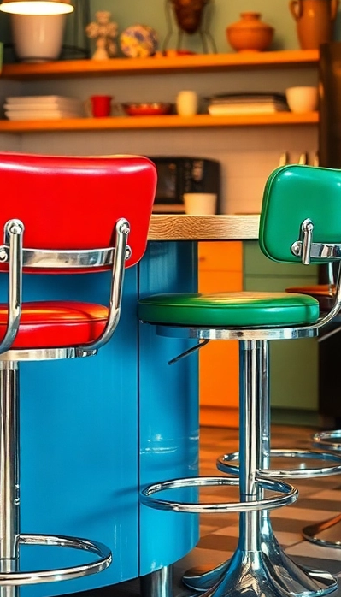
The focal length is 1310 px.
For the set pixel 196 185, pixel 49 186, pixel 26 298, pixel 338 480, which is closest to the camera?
pixel 49 186

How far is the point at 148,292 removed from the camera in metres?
3.06

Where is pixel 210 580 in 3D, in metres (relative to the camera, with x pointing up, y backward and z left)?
(-0.71, -3.33, -0.10)

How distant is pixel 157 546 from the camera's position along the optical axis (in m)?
3.11

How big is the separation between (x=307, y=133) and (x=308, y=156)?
0.43 ft

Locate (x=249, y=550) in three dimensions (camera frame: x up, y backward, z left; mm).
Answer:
(-578, -3047, -183)

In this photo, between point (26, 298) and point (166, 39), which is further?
point (166, 39)

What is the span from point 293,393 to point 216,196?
3.45ft

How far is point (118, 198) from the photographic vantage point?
7.15ft

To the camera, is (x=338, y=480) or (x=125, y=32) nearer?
(x=338, y=480)

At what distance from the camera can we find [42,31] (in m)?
6.62

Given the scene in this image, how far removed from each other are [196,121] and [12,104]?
1047mm

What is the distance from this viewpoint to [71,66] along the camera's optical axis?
657 cm

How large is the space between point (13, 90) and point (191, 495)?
4.19 m

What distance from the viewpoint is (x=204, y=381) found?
19.8ft

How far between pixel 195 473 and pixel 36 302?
0.86 metres

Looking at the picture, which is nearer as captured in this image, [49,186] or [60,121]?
[49,186]

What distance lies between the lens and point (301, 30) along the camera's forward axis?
6142mm

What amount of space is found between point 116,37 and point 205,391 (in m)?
1.96

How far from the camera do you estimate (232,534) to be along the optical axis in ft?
12.9

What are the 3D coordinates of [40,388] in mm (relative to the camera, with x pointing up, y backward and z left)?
(-193, -2828, 279)

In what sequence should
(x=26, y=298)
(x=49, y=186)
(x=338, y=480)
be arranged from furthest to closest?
(x=338, y=480) → (x=26, y=298) → (x=49, y=186)

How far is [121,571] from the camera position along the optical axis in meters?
3.01
